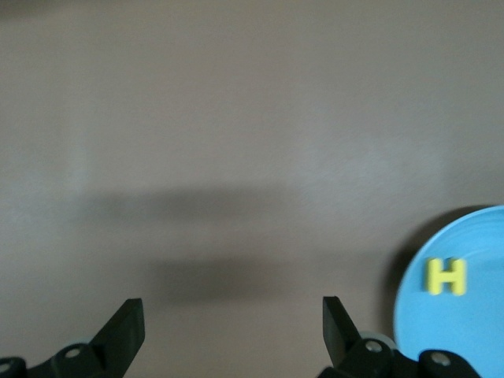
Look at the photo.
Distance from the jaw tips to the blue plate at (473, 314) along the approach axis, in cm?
9.3
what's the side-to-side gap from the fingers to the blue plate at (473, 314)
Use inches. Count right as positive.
+8.1
